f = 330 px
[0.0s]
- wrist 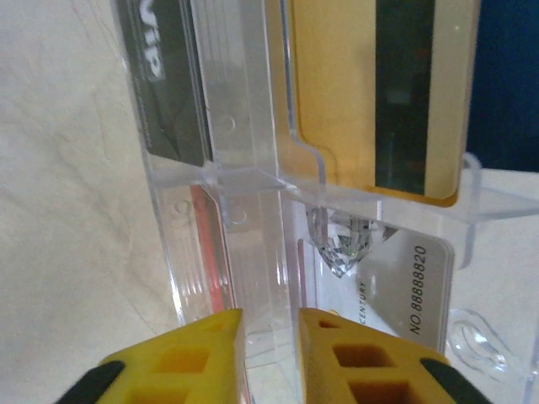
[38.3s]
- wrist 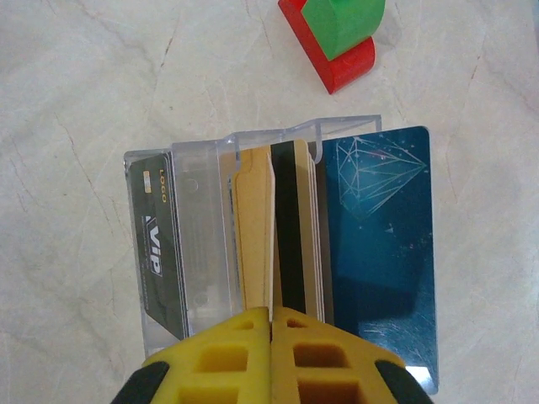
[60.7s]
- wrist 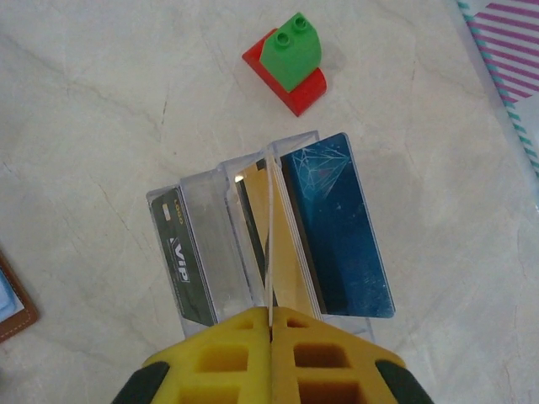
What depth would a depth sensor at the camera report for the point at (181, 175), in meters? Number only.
0.244

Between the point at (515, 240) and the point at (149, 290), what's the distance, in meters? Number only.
0.306

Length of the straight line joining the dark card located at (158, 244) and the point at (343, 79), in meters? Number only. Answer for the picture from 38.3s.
0.141

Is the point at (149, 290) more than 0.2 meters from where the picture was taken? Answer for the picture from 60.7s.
Yes.

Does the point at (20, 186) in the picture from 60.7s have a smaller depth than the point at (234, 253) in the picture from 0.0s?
No.

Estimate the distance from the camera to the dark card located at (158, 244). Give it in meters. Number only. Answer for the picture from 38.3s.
0.161

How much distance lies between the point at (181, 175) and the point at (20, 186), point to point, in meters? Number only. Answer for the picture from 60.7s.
0.109

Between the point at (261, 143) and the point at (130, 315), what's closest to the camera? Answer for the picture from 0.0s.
point at (261, 143)

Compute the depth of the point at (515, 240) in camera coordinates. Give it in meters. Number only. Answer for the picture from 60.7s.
0.285

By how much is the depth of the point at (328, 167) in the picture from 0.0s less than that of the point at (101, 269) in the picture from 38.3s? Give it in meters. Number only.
0.098

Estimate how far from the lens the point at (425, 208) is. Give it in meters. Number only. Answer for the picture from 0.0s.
0.074

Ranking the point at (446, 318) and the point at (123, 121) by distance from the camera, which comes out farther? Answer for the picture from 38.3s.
point at (446, 318)

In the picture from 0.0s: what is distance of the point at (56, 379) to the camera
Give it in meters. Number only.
0.171

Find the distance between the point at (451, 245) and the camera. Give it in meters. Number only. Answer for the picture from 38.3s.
0.233

